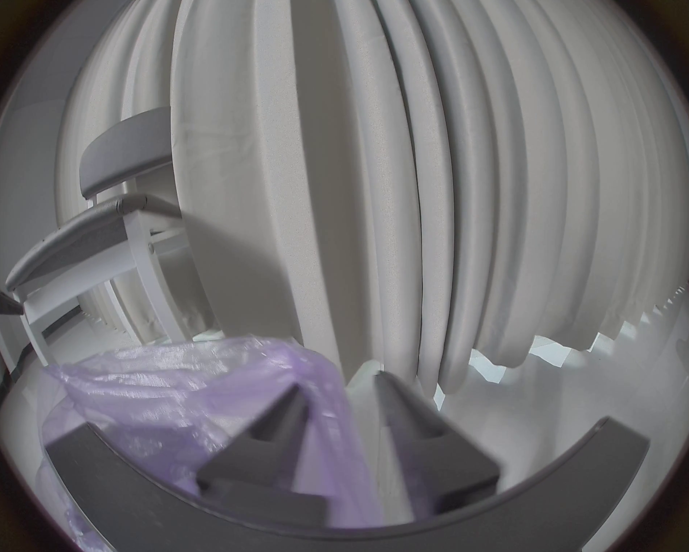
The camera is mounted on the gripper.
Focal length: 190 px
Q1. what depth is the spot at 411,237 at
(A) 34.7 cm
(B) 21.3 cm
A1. (B) 21.3 cm

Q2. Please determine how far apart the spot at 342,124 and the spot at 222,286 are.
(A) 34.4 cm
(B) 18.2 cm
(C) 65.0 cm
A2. (A) 34.4 cm

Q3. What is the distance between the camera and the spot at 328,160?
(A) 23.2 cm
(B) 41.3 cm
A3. (A) 23.2 cm

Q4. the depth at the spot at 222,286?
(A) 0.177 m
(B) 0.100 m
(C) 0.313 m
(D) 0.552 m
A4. (C) 0.313 m

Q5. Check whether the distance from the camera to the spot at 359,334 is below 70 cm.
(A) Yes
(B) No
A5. (A) Yes

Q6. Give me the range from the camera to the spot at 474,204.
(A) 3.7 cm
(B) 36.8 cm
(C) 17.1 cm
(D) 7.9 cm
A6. (C) 17.1 cm

